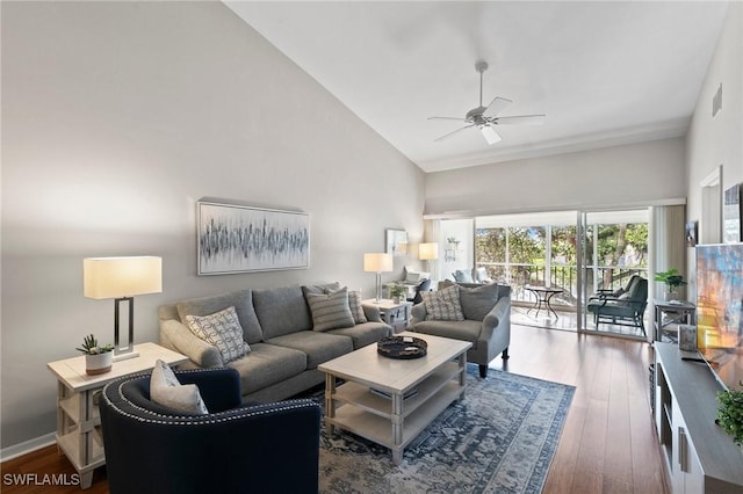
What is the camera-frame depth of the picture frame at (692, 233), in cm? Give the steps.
Edges: (692, 221), (692, 246)
Real size parallel to the image plane ≈ 29.8 cm
Size in the image = 246 - 221 = 25 px
Focal length ≈ 350 px
Depth = focal length · real size / size in the image = 350 · 29.8 / 25 = 417.2 cm
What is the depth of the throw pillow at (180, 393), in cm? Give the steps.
Edges: (151, 372), (208, 413)
Real size parallel to the image plane ≈ 29.4 cm
Size in the image = √((208 - 151)² + (413 - 372)²) = 70 px
Depth = focal length · real size / size in the image = 350 · 29.4 / 70 = 147.0 cm
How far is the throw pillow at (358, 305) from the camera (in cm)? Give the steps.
Edges: (352, 290), (361, 323)
Real size parallel to the image plane ≈ 41.0 cm
Size in the image = √((361 - 352)² + (323 - 290)²) = 34 px
Depth = focal length · real size / size in the image = 350 · 41.0 / 34 = 422.1 cm
